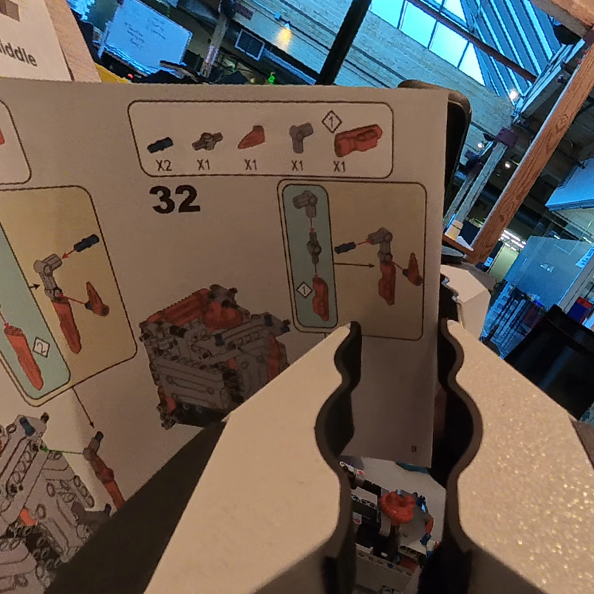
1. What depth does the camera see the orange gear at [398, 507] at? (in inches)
13.3 inches from the camera.
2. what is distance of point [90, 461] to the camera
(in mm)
Looks like 132 millimetres.
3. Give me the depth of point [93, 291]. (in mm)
About 153 millimetres.
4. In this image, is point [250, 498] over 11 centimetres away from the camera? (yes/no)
no
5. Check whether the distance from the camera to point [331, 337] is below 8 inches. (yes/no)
yes
